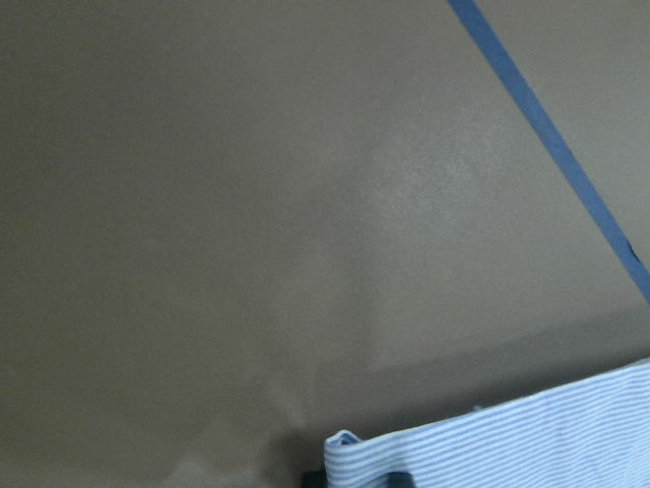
Give the depth of pixel 47,471 relative to the camera. I need it in cm. Round it. Number only.
13
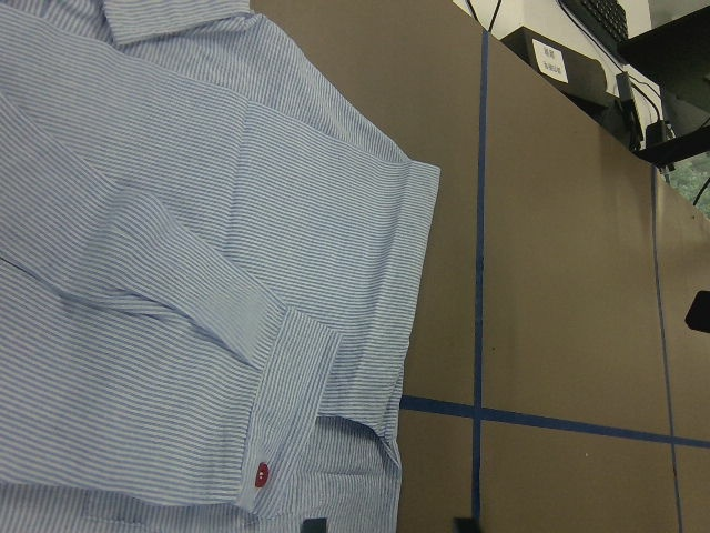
Give the depth of pixel 298,435 relative to the camera. I need it in cm. Round it. Number only.
31
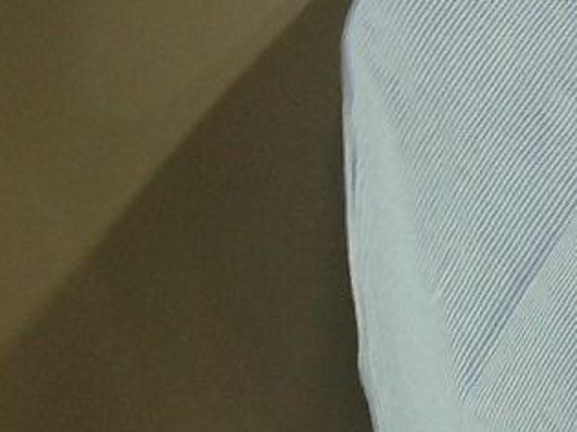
Give the depth of pixel 154,96 relative to the camera. I need it in cm. Round it. Number only.
27
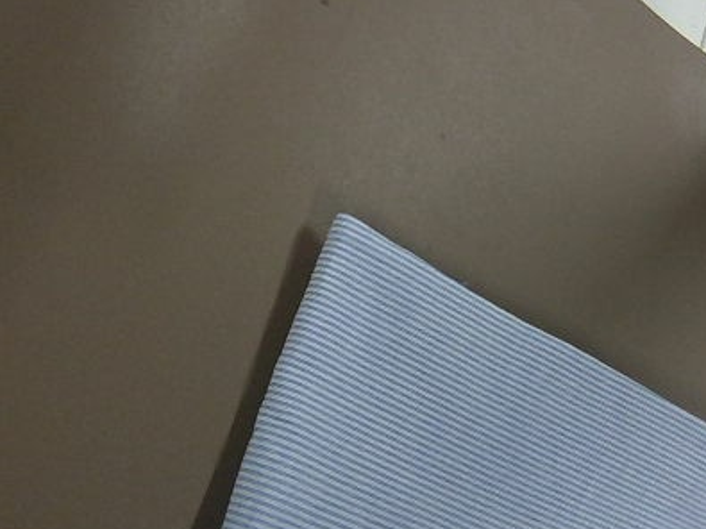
Give the depth of pixel 127,472 relative to the camera. I need it in cm. Round it. Number only.
26
